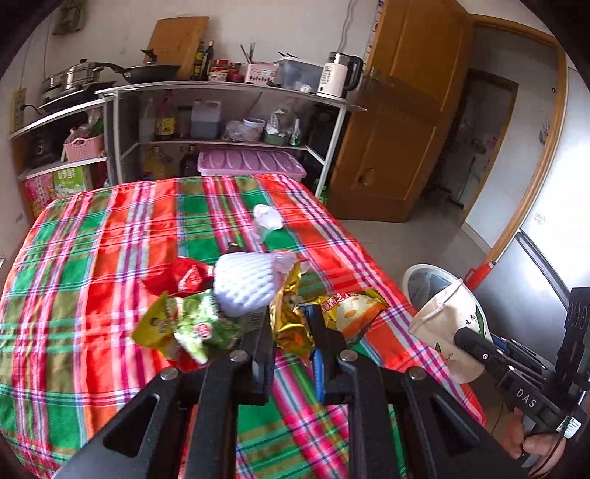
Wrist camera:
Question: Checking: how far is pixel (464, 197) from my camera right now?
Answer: 2.83 m

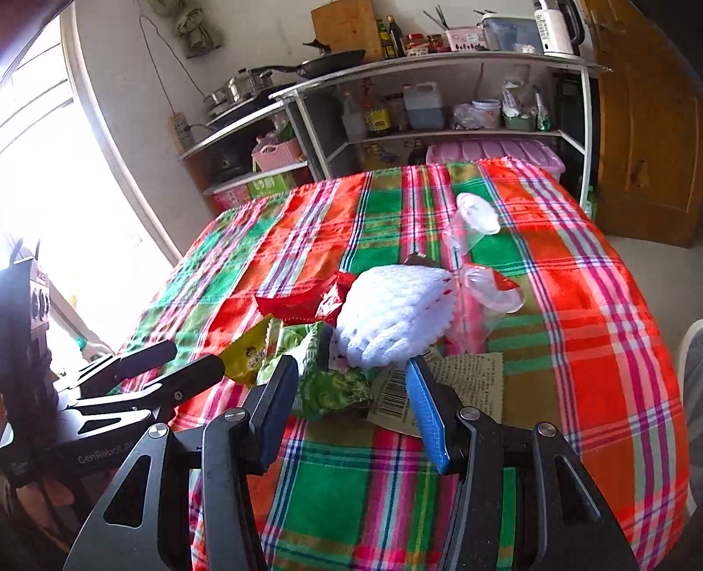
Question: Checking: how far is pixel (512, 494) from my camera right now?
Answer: 0.09 m

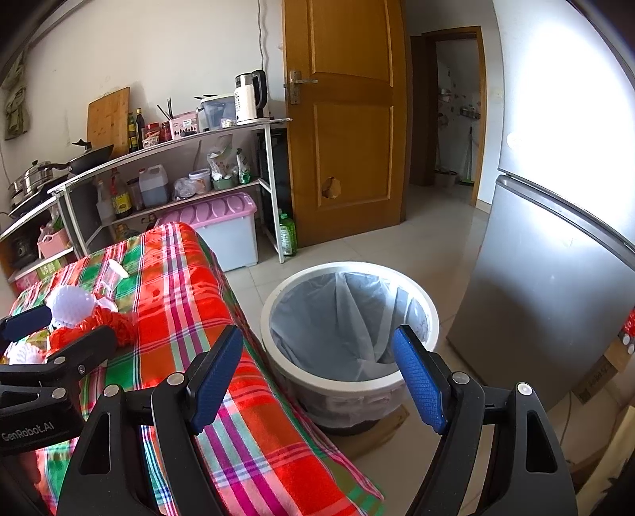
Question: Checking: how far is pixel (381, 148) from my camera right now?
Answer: 1.29 m

